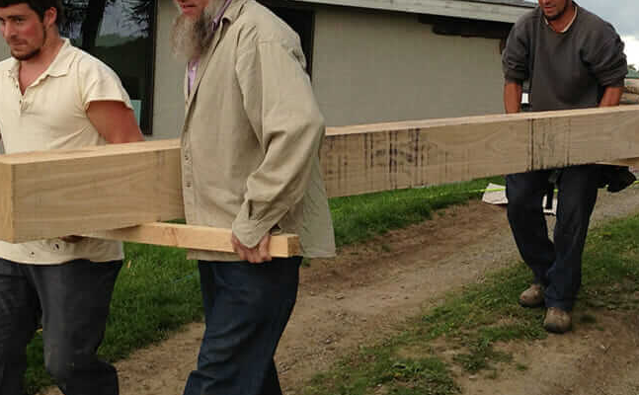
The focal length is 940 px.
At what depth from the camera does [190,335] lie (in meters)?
6.05

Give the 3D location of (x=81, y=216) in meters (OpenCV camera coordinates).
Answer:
(-0.74, 0.06, 2.99)

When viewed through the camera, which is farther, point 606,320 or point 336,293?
point 336,293

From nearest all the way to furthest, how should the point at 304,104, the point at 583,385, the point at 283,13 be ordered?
the point at 304,104 < the point at 583,385 < the point at 283,13

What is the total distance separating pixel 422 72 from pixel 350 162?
34.7 ft

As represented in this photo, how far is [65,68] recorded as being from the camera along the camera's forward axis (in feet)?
11.7

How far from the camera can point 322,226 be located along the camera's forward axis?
3.17 m

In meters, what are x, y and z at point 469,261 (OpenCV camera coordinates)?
(1.23, 0.52, 7.65)

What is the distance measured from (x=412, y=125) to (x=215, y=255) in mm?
1150

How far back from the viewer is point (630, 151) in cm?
502

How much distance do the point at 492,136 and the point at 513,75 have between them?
1.63 meters

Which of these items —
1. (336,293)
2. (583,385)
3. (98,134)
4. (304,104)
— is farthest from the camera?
(336,293)

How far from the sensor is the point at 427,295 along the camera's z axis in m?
6.68

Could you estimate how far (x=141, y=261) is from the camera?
24.5 feet

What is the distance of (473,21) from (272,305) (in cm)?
1183

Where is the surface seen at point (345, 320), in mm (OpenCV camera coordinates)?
(171, 797, 6133)

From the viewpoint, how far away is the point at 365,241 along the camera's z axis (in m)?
8.24

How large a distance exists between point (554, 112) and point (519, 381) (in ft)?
4.56

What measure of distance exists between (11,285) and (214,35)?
1.28 m

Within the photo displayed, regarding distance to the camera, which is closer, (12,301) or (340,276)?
(12,301)

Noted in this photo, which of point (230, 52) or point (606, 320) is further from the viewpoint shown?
point (606, 320)

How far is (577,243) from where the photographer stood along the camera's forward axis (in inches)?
211

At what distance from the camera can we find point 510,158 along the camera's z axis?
14.2 ft
